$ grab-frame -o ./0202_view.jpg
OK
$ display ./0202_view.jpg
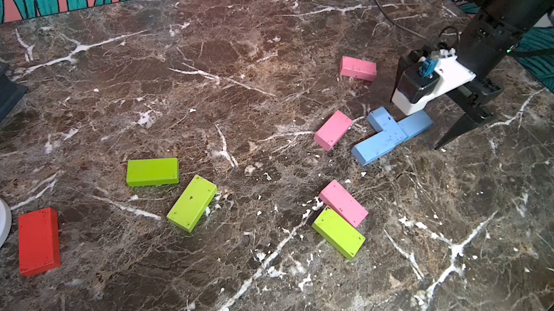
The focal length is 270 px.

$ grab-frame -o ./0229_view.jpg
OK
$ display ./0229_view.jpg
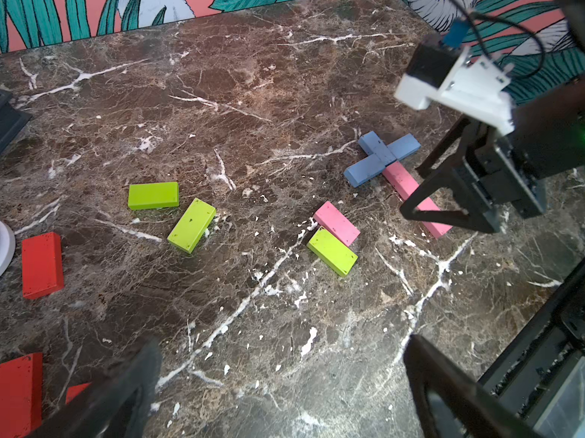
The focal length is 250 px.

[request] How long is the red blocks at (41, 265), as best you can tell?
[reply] 6.3 cm
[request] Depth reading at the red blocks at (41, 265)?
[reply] 26.9 cm
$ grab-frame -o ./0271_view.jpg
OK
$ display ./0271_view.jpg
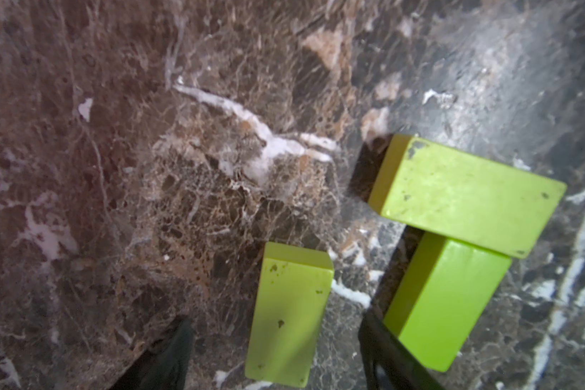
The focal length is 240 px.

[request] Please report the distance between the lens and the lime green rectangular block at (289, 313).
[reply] 10.4 cm
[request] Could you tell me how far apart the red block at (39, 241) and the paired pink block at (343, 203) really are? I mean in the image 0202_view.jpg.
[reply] 34.0 cm
